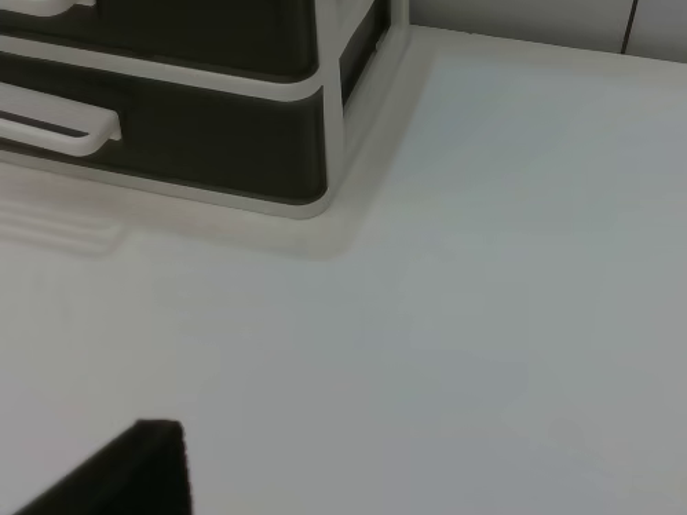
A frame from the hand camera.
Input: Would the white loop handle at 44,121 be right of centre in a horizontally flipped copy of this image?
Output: yes
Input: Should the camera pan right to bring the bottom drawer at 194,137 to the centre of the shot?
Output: no
